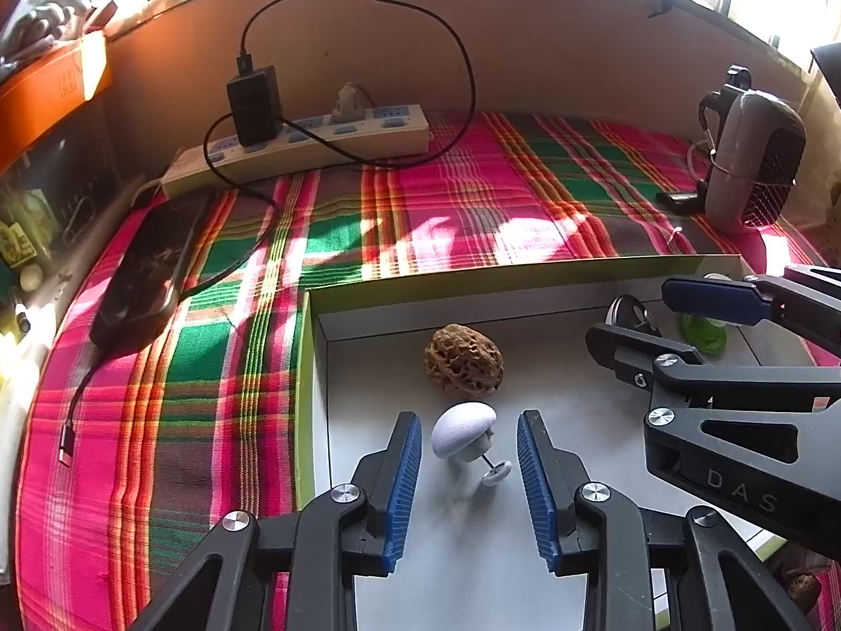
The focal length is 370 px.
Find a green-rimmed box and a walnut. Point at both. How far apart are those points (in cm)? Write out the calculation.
Green-rimmed box: pixel (472, 618), depth ≈ 9.8 cm
Walnut: pixel (462, 360), depth ≈ 13.4 cm
Offset across the image ≈ 8.8 cm
Depth offset = 13.4 - 9.8 = 3.6 cm
Distance = √(offset across the image² + depth offset²) = √(8.8² + 3.6²) = 9.5 cm
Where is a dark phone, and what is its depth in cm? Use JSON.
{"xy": [159, 234], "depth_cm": 20.1}
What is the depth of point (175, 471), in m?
0.118
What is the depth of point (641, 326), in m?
0.154
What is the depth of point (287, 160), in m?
0.263
